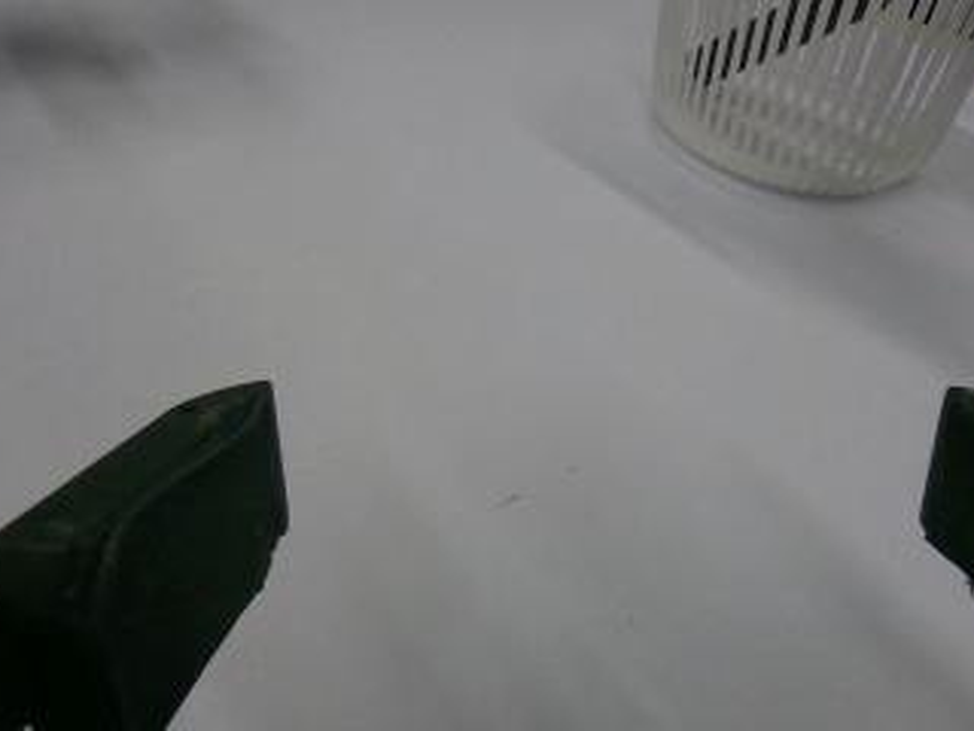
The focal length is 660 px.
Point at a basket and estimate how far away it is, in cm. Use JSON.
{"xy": [817, 83], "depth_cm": 23.7}
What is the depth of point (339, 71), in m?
0.348
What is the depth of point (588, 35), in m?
0.388
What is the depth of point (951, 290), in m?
0.234
